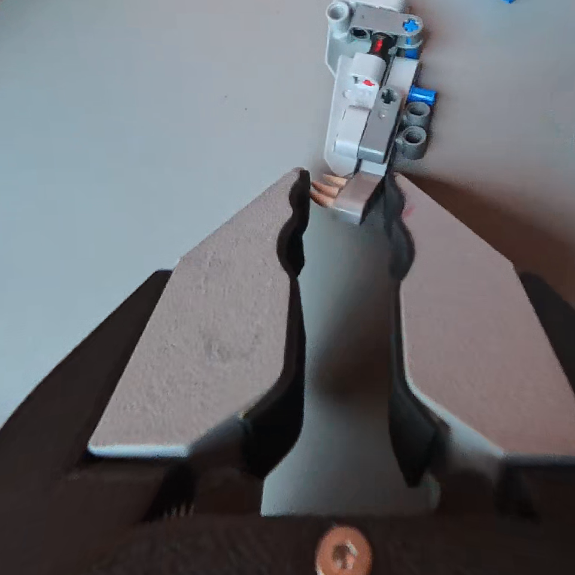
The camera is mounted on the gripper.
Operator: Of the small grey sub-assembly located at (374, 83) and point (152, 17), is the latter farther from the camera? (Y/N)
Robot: Y
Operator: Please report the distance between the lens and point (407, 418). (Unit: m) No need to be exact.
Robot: Point (407, 418) sits about 0.07 m away.
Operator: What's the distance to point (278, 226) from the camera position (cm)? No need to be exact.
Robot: Point (278, 226) sits about 11 cm away.
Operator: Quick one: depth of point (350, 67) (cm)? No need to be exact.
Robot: That's 15 cm.
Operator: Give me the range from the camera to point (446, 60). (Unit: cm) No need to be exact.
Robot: Around 15 cm.
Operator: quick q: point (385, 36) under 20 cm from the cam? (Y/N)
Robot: Y
